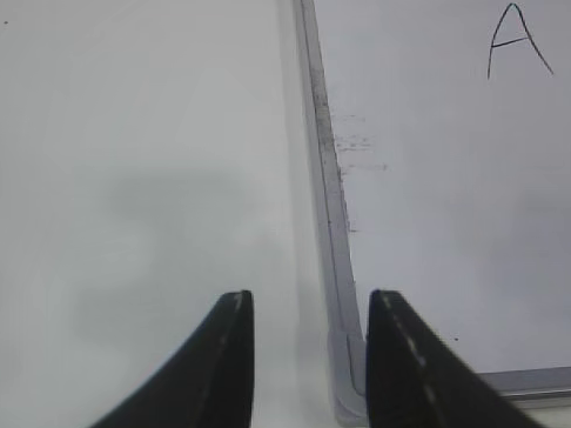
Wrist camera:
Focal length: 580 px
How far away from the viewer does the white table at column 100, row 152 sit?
Roughly 43.6cm.

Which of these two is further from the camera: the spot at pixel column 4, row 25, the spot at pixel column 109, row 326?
The spot at pixel column 4, row 25.

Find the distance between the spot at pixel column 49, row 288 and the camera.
Roughly 36.9cm.

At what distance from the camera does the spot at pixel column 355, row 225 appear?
Roughly 38.2cm.

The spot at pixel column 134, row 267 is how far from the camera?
Roughly 37.6cm.

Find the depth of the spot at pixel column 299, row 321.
Roughly 35.0cm.

